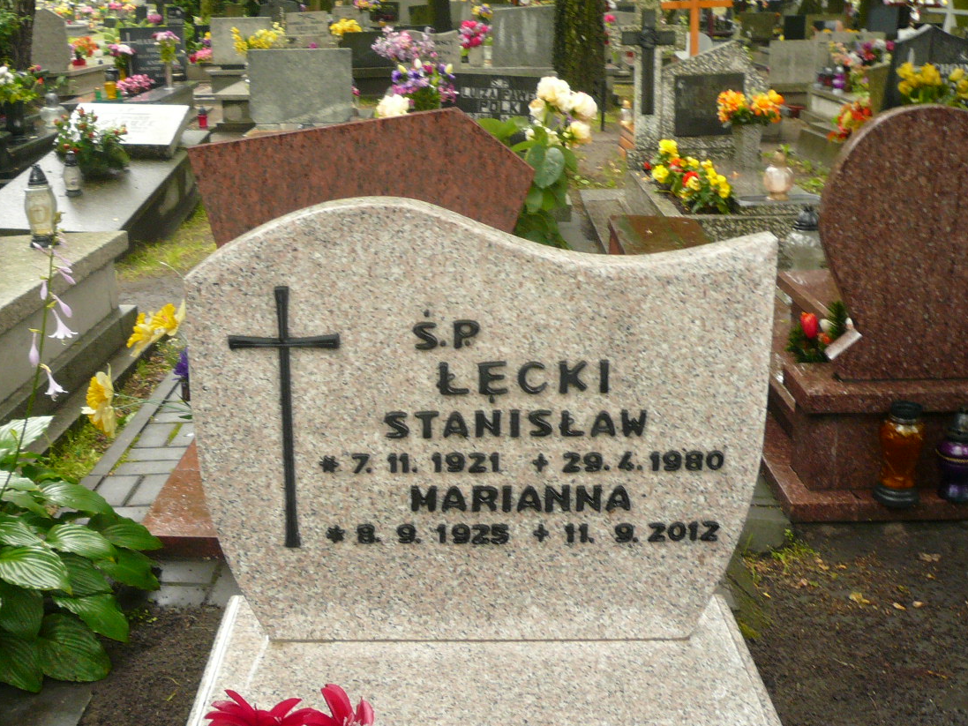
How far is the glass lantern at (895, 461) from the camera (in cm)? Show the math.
Opposite edges: (904, 400), (895, 507)
Real span ≈ 27.0 cm
Span in pixels = √((904 - 895)² + (507 - 400)²) = 107 px
Focal length ≈ 1140 px
Depth = focal length × real span / span in pixels = 1140 × 27.0 / 107 = 287.7 cm
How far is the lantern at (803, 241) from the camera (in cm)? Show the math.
Opposite edges: (805, 205), (805, 270)
Real span ≈ 21.3 cm
Span in pixels = 270 - 205 = 65 px
Depth = focal length × real span / span in pixels = 1140 × 21.3 / 65 = 373.6 cm
